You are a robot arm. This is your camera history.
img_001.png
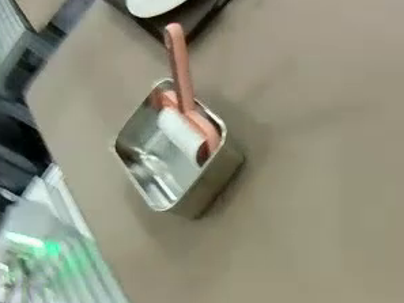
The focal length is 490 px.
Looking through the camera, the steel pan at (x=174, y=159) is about 661 mm away.
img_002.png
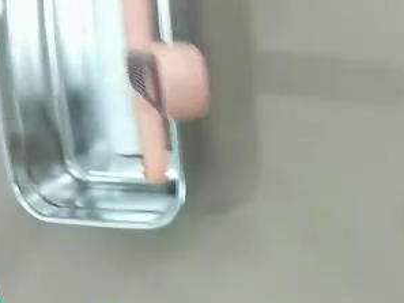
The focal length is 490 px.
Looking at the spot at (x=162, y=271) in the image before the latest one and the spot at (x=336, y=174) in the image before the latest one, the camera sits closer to the spot at (x=336, y=174) in the image before the latest one.
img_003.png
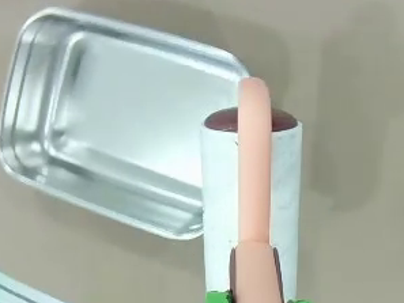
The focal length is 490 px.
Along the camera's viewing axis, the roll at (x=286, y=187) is 191 mm out.
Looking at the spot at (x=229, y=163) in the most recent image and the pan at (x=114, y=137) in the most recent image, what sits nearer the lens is the spot at (x=229, y=163) in the most recent image.
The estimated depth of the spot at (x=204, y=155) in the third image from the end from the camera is 583 mm.
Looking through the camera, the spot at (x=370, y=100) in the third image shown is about 335 mm away.
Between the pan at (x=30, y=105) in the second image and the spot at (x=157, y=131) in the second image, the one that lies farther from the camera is the pan at (x=30, y=105) in the second image.
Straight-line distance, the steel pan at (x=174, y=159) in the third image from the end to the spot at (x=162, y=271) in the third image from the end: 153 mm.
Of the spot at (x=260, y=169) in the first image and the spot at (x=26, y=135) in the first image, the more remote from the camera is the spot at (x=26, y=135) in the first image.
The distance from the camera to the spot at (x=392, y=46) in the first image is 522 mm.
